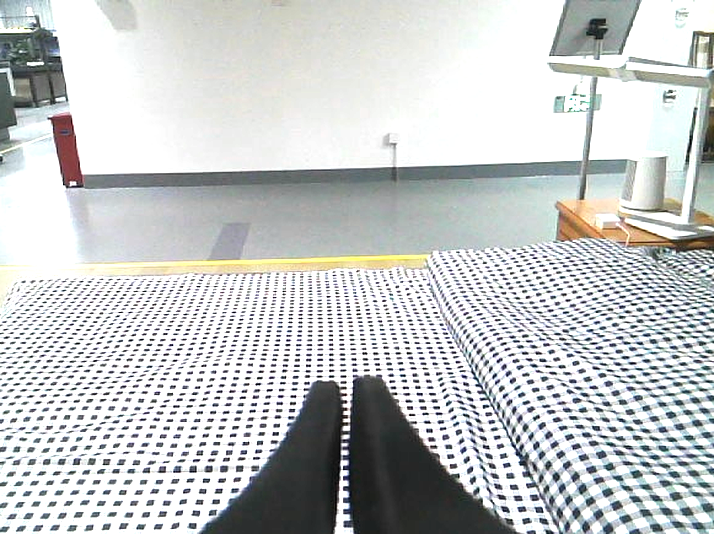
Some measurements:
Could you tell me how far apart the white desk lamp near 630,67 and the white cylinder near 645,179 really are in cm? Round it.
48

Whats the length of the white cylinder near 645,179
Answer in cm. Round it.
18

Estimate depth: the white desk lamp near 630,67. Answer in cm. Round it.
153

